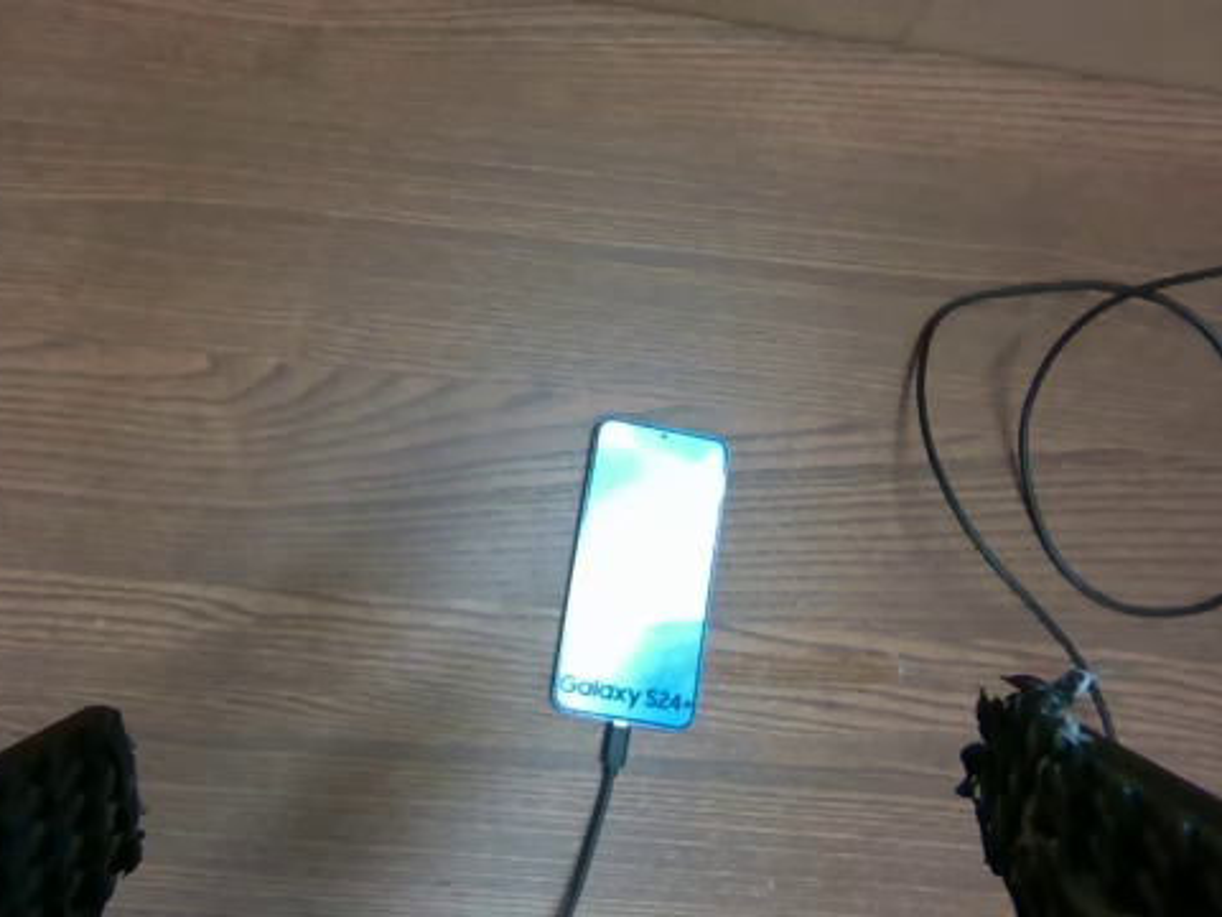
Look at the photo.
The phone is roughly 7.6cm across.
The real-world length of the phone comes to approximately 15.6cm.
